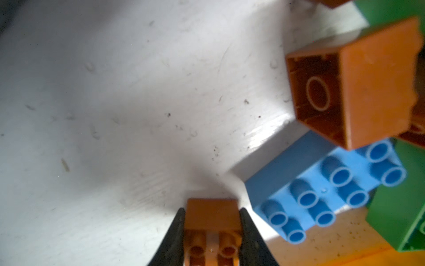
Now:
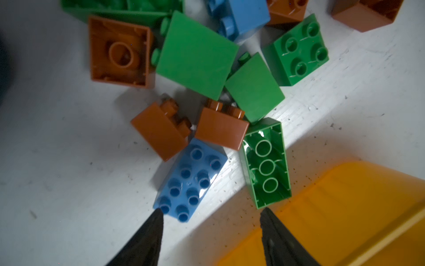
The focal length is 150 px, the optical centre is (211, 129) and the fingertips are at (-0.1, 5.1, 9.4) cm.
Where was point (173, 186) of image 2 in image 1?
[309, 190]
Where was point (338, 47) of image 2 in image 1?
out of view
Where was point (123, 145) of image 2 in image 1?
[226, 101]
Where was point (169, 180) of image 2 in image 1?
[298, 178]
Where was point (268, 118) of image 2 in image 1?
out of view
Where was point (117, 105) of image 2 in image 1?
[249, 26]
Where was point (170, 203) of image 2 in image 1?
[285, 213]
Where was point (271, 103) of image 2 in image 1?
out of view
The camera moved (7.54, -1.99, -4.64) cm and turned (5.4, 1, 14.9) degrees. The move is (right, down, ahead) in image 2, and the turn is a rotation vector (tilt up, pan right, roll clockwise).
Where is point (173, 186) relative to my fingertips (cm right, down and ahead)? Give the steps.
Same point in image 1: (309, 190)
Lens distortion: small
Without the rotation = (309, 190) rotated by (-5.4, -1, -14.9) degrees = (323, 178)
Disparity in x = 323 − 173 = 150 px
Pixels from centre = 323 − 211 = 112 px
Depth = (focal length × move right − pixels from centre × move ahead) ÷ disparity = (150 × 7.54 − 112 × (-4.64)) ÷ 150 = (1131 − (-519.68)) ÷ 150 = 1650.68 ÷ 150 = 11.0 cm
Right of the camera ≈ -2.8 cm
Down from the camera ≈ 3.9 cm
Offset = (right, down, depth) − fingertips = (-2.8, 3.9, 11.0) − (-0.1, 5.1, 9.4) = (-2.7, -1.2, 1.6) cm
Between the fingers? no
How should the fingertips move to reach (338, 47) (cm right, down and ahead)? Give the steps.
Same point in image 1: out of view, so can't triangulate
Depth ≈ 12.3 cm
Right of the camera ≈ 10.5 cm
Down from the camera ≈ -6.3 cm
Offset = (right, down, depth) − fingertips = (10.5, -6.3, 12.3) − (-0.1, 5.1, 9.4) = (10.6, -11.4, 2.9) cm
Between the fingers? no
